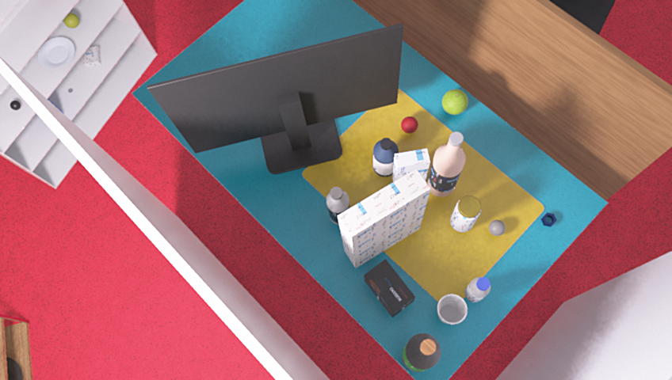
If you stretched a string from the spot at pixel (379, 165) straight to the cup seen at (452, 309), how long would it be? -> 0.42 m.
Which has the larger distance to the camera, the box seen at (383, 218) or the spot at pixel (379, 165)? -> The spot at pixel (379, 165).
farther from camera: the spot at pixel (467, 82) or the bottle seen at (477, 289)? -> The spot at pixel (467, 82).
